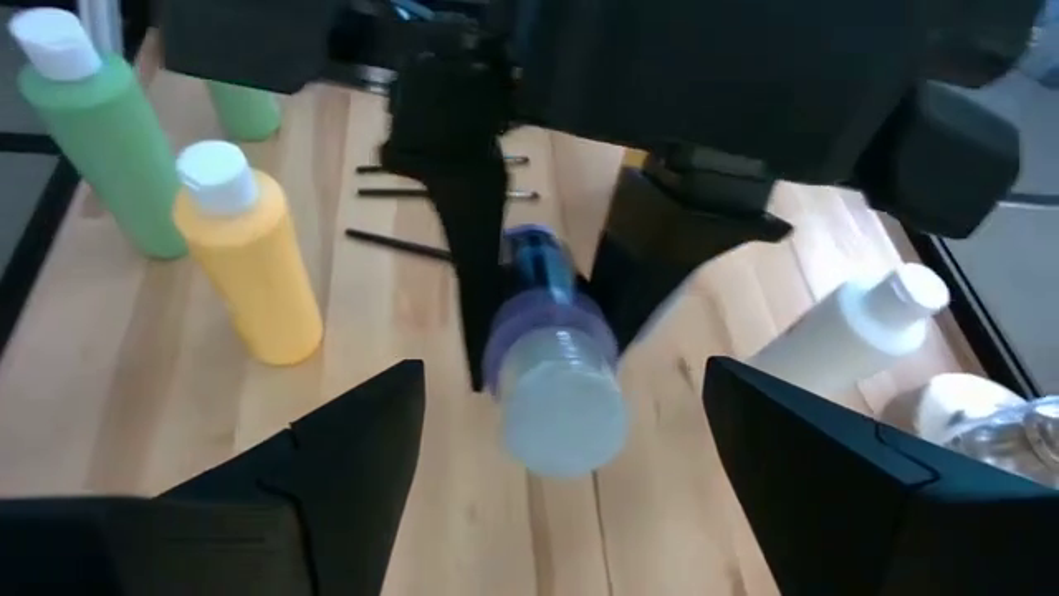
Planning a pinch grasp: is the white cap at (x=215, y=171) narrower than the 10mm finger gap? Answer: no
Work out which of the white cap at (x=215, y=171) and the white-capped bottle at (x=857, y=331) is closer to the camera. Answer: The white cap is nearer.
